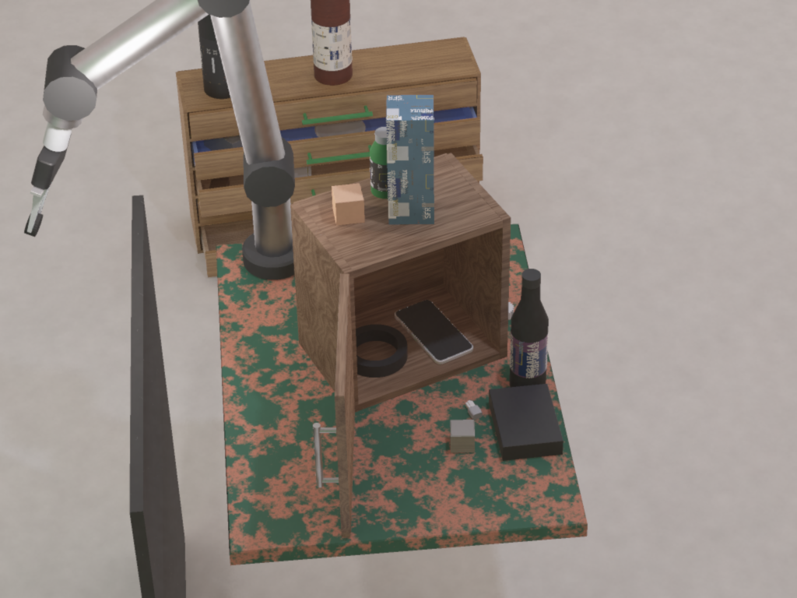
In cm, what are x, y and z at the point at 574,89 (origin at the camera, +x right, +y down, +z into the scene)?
(46.1, -54.8, 529.1)

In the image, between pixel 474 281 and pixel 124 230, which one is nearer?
pixel 474 281

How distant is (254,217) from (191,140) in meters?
1.13

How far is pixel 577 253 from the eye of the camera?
187.76 inches

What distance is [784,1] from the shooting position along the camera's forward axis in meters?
5.60

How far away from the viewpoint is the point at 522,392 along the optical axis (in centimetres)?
324.7

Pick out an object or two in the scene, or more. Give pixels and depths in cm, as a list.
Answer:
- cube (348, 204): 314.0 cm
- box (525, 422): 319.4 cm

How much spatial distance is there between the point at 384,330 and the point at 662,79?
7.161 feet

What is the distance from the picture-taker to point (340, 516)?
119.01 inches

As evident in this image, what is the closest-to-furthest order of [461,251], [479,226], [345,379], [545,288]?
[345,379]
[479,226]
[461,251]
[545,288]

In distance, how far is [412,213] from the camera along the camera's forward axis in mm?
3148

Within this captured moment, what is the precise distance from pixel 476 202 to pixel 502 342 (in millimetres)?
263

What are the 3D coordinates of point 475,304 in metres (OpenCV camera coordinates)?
(0.128, 0.010, 3.378)

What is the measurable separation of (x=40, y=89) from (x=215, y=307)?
1.04 meters

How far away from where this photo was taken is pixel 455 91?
4.62 m

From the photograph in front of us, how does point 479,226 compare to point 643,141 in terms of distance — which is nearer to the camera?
point 479,226

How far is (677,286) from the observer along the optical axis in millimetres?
4670

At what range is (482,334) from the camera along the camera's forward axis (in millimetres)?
3383
